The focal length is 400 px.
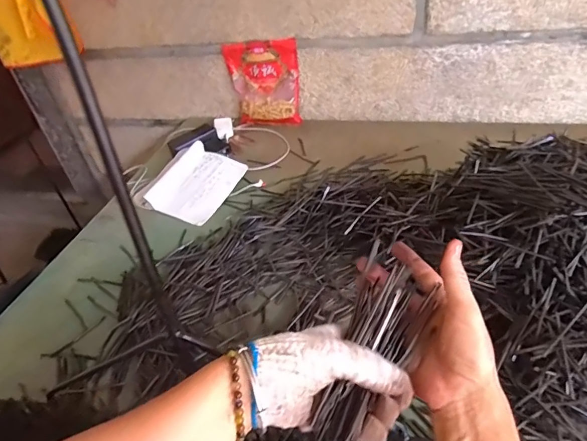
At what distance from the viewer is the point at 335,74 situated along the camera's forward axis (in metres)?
1.119

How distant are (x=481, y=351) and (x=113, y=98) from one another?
1326 mm

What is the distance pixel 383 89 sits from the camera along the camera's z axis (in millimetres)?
1109

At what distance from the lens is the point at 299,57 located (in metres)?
1.108

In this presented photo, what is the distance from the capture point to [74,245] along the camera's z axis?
0.874 m

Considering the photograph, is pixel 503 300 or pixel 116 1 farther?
pixel 116 1

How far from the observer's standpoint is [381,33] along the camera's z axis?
1027 millimetres

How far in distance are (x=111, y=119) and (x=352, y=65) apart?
783 millimetres

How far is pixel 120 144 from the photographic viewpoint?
142.5cm

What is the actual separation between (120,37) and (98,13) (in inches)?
3.26

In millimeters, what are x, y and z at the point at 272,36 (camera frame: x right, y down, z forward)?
(-58, -501, 1097)

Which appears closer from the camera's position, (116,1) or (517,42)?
(517,42)

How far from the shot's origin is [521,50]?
3.182 ft

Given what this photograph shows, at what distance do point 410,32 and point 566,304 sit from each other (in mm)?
757

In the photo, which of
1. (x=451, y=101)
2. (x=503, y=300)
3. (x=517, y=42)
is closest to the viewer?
(x=503, y=300)

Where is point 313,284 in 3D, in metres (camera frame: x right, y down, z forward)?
(0.035, 0.109, 0.693)

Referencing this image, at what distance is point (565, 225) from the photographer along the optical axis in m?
0.540

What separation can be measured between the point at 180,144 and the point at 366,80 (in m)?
0.536

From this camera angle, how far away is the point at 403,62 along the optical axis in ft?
3.463

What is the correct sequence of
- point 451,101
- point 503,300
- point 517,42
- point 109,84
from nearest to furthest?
point 503,300 → point 517,42 → point 451,101 → point 109,84

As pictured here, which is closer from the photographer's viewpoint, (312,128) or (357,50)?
(357,50)

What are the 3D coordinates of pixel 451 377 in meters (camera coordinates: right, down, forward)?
(0.120, 0.119, 0.306)

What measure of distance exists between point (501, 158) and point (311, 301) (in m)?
0.397
